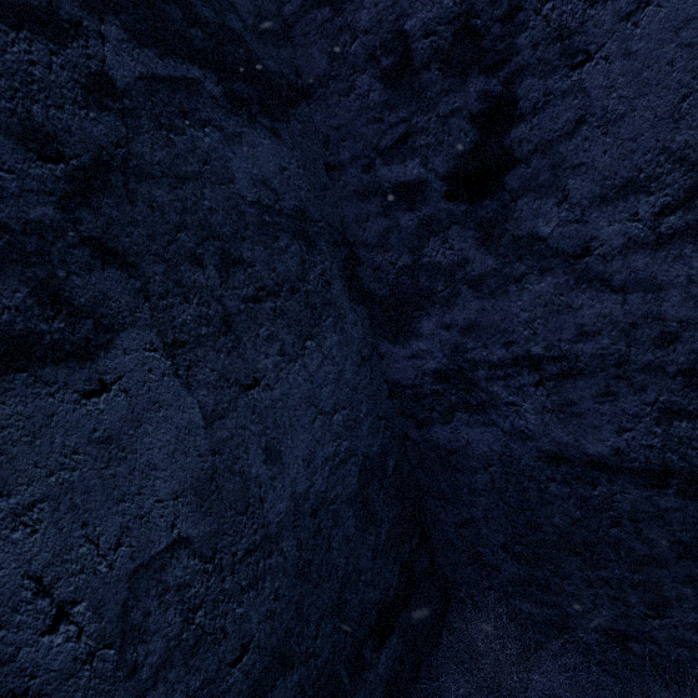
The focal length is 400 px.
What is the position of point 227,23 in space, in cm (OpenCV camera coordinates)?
(-56, -151, 193)

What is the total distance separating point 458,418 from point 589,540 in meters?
0.87

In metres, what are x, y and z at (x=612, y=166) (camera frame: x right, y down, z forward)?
(1.04, -0.71, 1.55)

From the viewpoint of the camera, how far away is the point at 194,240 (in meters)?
1.59

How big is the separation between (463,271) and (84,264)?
5.20 ft

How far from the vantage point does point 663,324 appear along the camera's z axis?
1569 mm

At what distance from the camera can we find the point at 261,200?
1.90 meters

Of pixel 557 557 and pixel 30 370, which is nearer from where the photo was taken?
pixel 30 370

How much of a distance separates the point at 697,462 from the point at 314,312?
1.82 meters

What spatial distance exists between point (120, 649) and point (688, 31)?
268 cm

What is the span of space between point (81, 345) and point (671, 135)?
6.97 ft

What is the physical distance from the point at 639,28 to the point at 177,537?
7.86 feet

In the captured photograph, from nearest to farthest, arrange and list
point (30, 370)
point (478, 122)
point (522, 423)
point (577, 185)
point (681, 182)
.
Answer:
point (30, 370) → point (681, 182) → point (577, 185) → point (478, 122) → point (522, 423)

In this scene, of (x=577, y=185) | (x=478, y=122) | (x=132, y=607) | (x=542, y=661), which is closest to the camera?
(x=132, y=607)

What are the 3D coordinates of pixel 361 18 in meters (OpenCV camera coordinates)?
(0.07, -1.61, 2.01)

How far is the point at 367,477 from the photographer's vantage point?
2160 millimetres

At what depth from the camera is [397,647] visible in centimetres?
212

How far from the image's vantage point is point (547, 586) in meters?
2.16

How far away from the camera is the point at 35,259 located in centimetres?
119

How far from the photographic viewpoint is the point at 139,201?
145cm

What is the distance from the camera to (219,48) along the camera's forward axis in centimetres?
186

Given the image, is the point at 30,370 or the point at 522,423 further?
the point at 522,423
